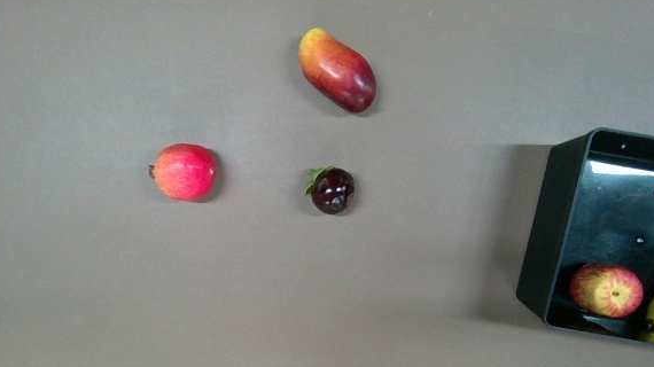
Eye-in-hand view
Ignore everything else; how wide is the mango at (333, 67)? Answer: around 6.4 cm
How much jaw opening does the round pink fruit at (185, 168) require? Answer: around 8.4 cm
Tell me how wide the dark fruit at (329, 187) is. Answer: around 6.4 cm
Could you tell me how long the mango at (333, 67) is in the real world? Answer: around 11.4 cm
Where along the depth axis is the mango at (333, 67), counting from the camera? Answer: around 54.8 cm
